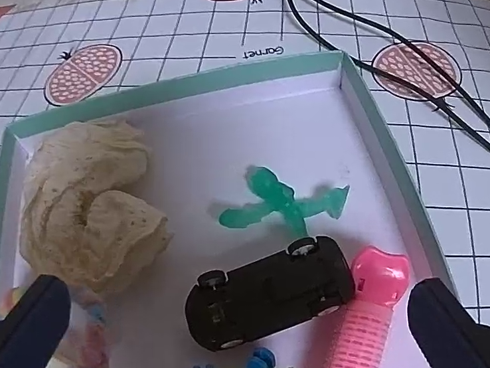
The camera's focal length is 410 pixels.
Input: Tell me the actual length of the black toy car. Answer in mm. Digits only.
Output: 73
